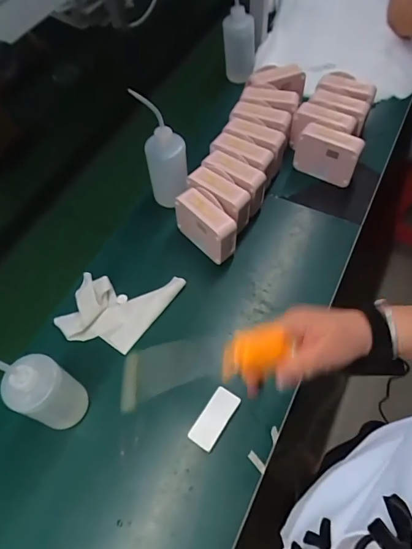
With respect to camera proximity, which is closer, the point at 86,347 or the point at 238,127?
the point at 86,347

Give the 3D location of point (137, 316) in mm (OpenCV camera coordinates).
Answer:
(-120, 73, 697)

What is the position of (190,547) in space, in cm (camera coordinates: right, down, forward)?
(-2.2, 40.8, 59.9)

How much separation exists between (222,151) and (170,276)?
26.2 centimetres

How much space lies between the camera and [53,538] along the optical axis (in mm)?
600

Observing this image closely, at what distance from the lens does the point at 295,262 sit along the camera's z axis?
2.514 feet

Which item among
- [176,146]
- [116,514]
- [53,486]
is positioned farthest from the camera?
[176,146]

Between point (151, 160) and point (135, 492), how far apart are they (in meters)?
0.552

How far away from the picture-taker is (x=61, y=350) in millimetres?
682

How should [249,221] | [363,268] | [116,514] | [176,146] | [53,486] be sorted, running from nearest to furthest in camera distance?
[116,514] < [53,486] < [176,146] < [249,221] < [363,268]

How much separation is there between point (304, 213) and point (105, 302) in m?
0.427

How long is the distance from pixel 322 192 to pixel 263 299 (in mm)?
274

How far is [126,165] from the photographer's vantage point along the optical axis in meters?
0.780

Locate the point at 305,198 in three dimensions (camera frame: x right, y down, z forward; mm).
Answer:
(204, -156, 818)

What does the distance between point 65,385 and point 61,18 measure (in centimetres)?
112.4

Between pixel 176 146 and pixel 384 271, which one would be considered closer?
pixel 176 146

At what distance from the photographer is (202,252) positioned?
763mm

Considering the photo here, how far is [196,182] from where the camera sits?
2.405 ft

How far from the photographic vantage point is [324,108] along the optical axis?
80.3cm

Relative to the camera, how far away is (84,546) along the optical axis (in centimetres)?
60.0

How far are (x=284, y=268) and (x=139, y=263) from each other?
270 millimetres

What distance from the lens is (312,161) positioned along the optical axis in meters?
0.802
